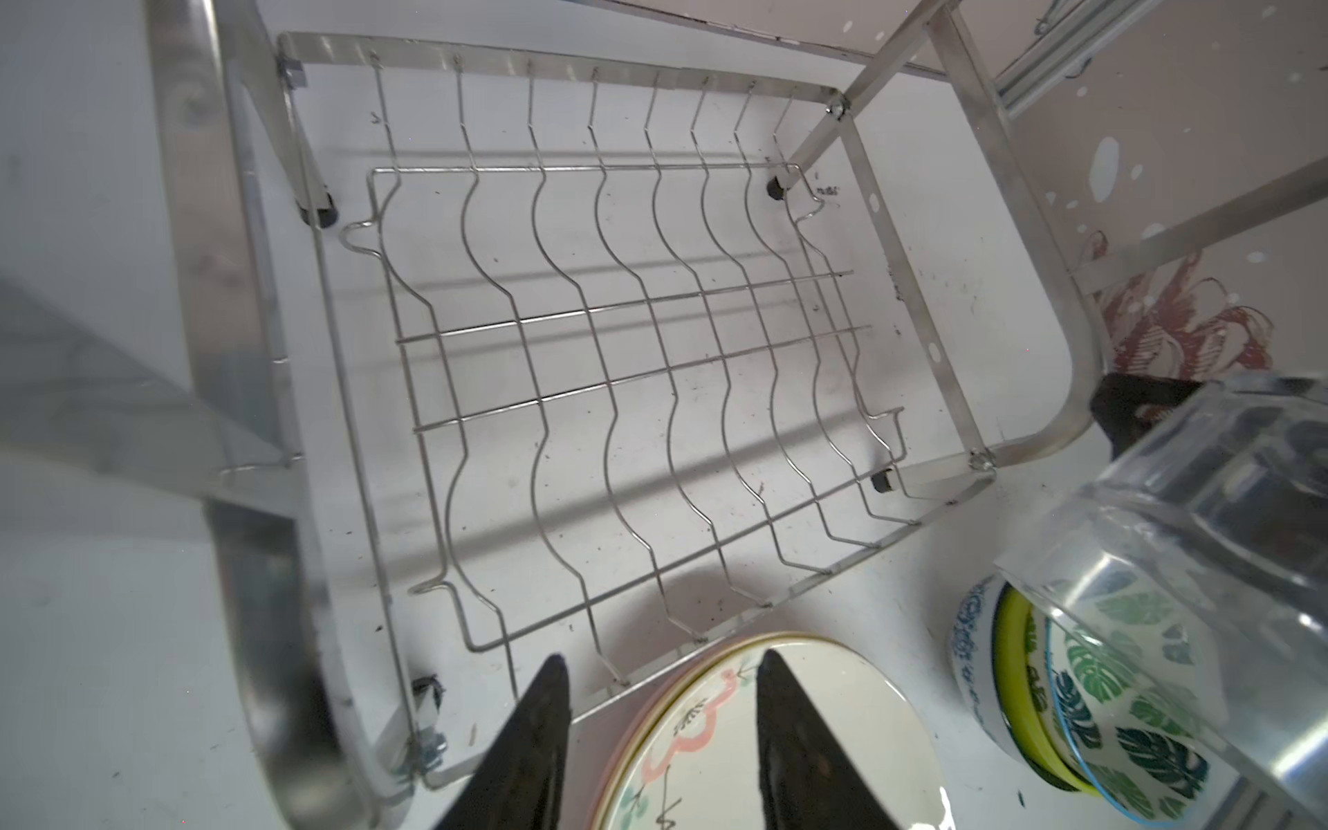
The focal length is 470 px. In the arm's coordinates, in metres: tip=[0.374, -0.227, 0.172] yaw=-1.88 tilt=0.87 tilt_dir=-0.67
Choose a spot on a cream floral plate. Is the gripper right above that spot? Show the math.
Cream floral plate: at (685, 782)
Going straight down, the gripper lands at: (533, 617)
Gap right in the image ≈ 0.067 m
Gap up in the image ≈ -0.065 m
Image right, in the arm's axes = (cos(yaw), sin(yaw)) = (cos(-1.88), sin(-1.88)) = (-0.304, -0.953)
Image up, in the arm's axes = (-sin(yaw), cos(yaw)) = (0.953, -0.304)
Move = gap right * image right + gap up * image up = 0.067 * (-0.304, -0.953) + (-0.065) * (0.953, -0.304) = (-0.082, -0.044) m
Target = tip + move = (0.374, -0.227) + (-0.082, -0.044) = (0.292, -0.271) m
Distance to move = sqrt((-0.082)^2 + (-0.044)^2) = 0.093 m
Lined up (within 0.02 m)? 0.093 >= 0.02, so no
